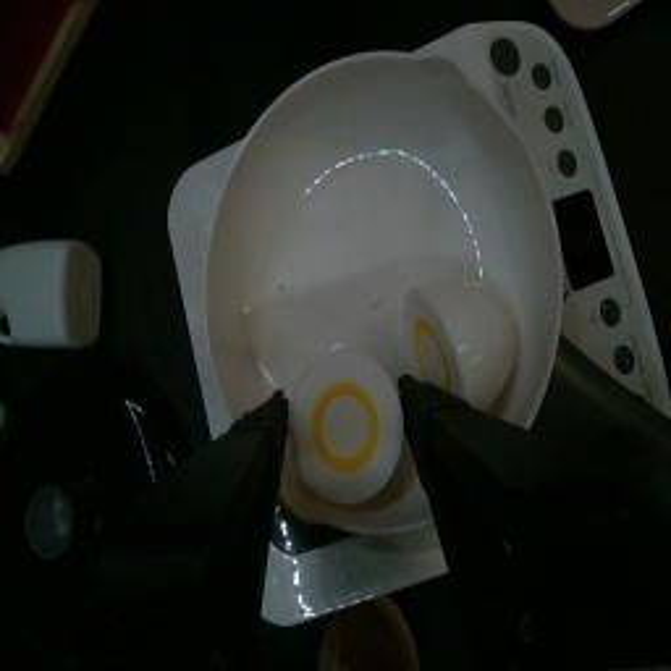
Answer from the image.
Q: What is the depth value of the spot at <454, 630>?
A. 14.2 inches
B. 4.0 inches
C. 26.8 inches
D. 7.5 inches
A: D.
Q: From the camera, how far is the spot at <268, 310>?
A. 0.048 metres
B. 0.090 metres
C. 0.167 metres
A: C.
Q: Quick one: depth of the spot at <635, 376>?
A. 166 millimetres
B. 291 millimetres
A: A.
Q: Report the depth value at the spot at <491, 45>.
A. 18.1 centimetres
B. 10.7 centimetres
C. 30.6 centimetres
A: A.
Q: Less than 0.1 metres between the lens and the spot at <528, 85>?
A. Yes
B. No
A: B.
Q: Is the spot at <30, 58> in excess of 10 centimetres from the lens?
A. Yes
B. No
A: A.
